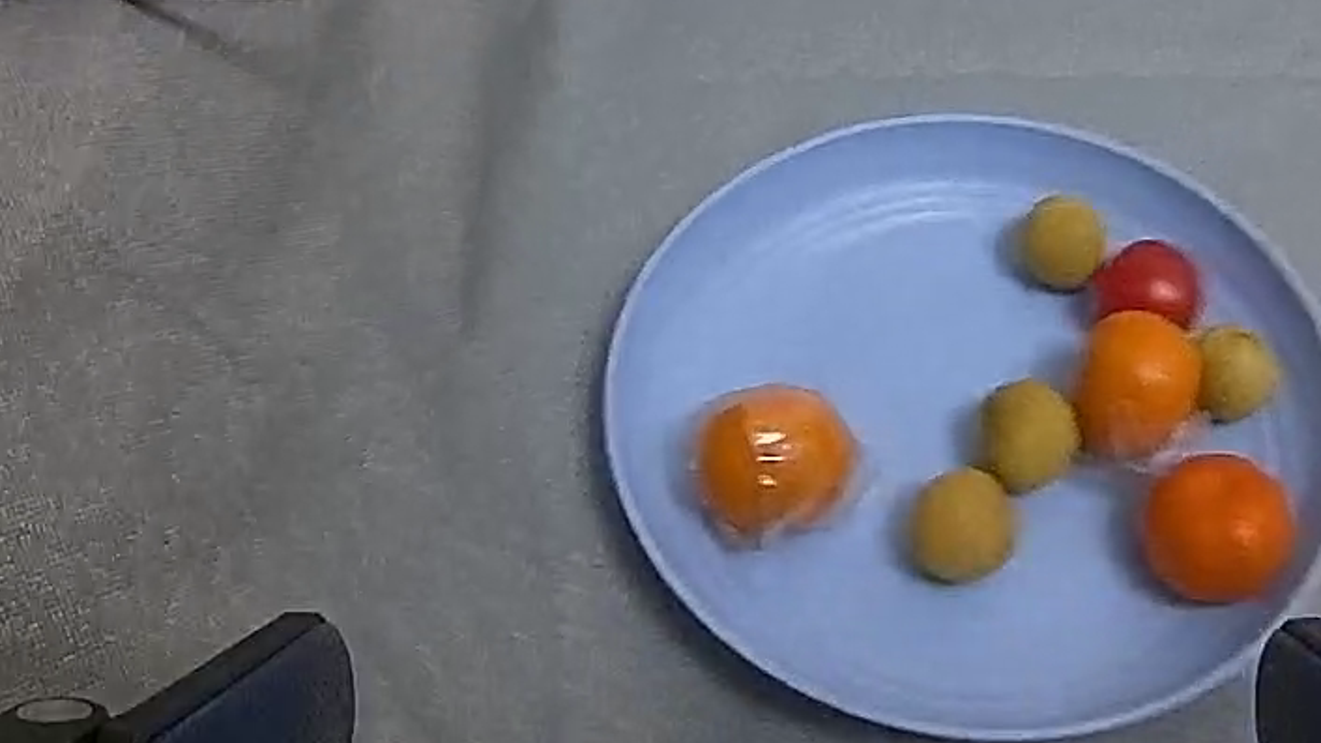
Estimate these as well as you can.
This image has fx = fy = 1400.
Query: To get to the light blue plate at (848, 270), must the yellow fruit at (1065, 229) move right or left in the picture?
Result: left
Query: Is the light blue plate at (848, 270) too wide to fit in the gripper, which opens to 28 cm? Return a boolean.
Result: false
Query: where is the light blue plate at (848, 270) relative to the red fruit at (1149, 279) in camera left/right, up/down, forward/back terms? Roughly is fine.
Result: 8 cm to the left, 0 cm up and 2 cm forward
